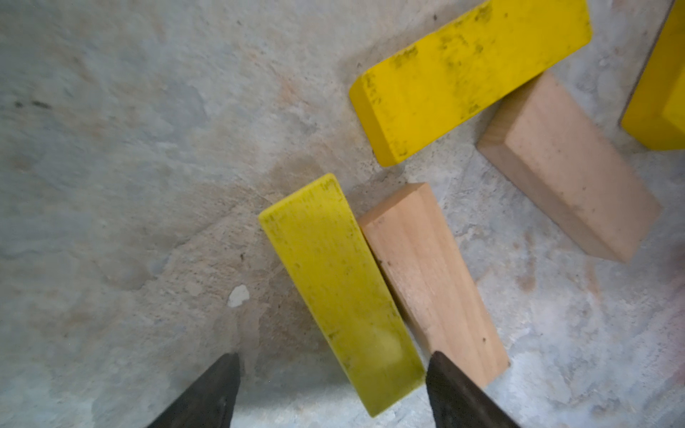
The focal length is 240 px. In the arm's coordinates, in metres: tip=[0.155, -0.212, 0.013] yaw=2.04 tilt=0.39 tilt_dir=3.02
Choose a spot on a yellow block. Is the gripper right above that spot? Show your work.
Yellow block: at (340, 289)
Where the gripper would land: (331, 354)
Offset right in the image: about 0.000 m
Offset up in the image: about 0.031 m
Image right, in the arm's axes = (cos(yaw), sin(yaw)) = (cos(2.04), sin(2.04)) = (-0.452, 0.892)
Image up, in the arm's axes = (-sin(yaw), cos(yaw)) = (-0.892, -0.452)
Move = offset right * image right + offset up * image up = 0.000 * (-0.452, 0.892) + 0.031 * (-0.892, -0.452) = (-0.028, -0.014) m
Goal = tip + move = (0.155, -0.212) + (-0.028, -0.014) = (0.127, -0.226) m
Distance to move = sqrt((-0.028)^2 + (-0.014)^2) = 0.031 m
Lined up (within 0.02 m)? 0.031 >= 0.02, so no
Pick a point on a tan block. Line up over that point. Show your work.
Tan block: at (434, 281)
Where the gripper would land: (331, 354)
Offset right in the image: about 0.038 m
Offset up in the image: about 0.030 m
Image right, in the arm's axes = (cos(yaw), sin(yaw)) = (cos(2.04), sin(2.04)) = (-0.452, 0.892)
Image up, in the arm's axes = (-sin(yaw), cos(yaw)) = (-0.892, -0.452)
Move = offset right * image right + offset up * image up = 0.038 * (-0.452, 0.892) + 0.030 * (-0.892, -0.452) = (-0.044, 0.020) m
Goal = tip + move = (0.155, -0.212) + (-0.044, 0.020) = (0.111, -0.192) m
Distance to move = sqrt((-0.044)^2 + 0.020^2) = 0.048 m
Lined up before the move (within 0.02 m)? 0.048 >= 0.02, so no
